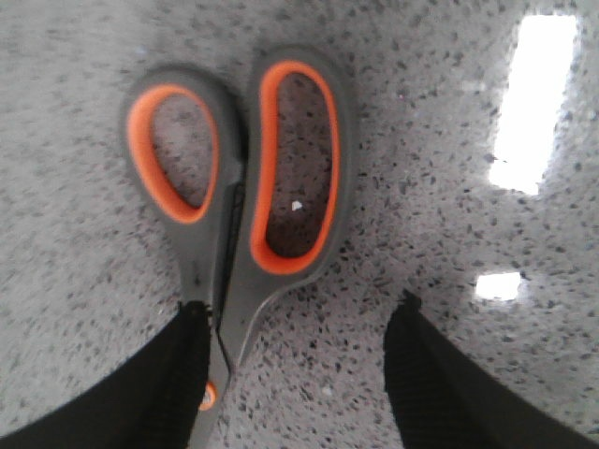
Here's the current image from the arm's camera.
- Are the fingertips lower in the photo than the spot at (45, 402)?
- No.
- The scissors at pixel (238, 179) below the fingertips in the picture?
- No.
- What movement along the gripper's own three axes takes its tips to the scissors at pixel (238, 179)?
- 0.7 inches left, 1.1 inches up, 1.6 inches forward.
